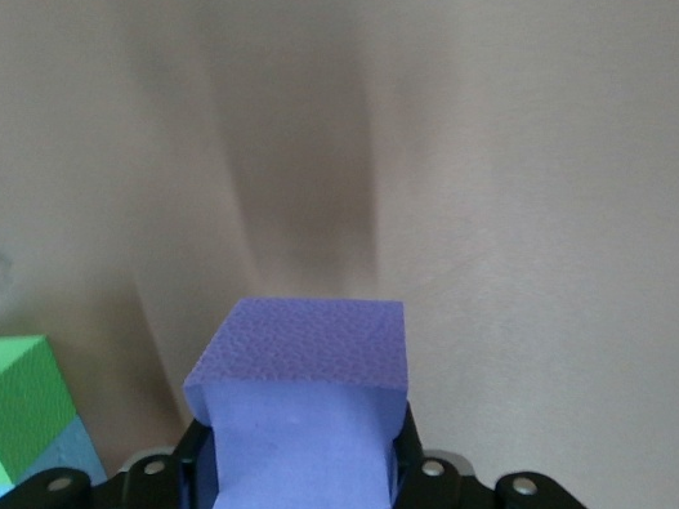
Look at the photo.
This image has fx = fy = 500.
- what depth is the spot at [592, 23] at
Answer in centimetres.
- The camera is 20 cm from the spot at [592, 23].
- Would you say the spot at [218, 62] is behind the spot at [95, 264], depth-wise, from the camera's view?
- no
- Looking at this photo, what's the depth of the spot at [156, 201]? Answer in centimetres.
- Estimated at 26 cm.
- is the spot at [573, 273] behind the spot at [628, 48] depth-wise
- yes
